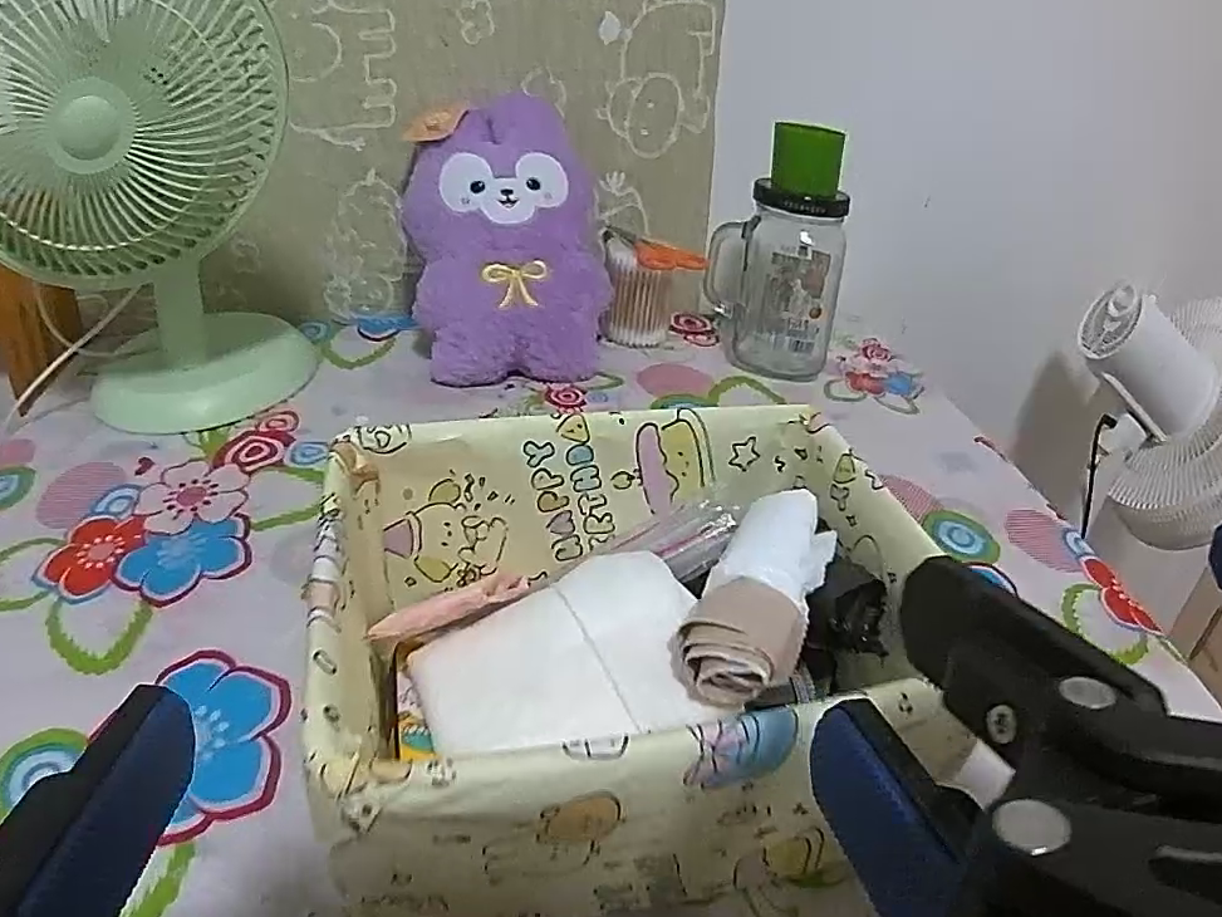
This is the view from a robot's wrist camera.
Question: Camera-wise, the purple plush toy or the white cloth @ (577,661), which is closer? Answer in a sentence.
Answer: Between the purple plush toy and the white cloth @ (577,661), the lens is nearest to the white cloth.

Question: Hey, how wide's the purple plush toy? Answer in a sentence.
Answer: For the purple plush toy, the width is 12.5cm.

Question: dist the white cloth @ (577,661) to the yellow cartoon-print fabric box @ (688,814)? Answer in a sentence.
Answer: The distance of the white cloth @ (577,661) from the yellow cartoon-print fabric box @ (688,814) is about 5.5cm.

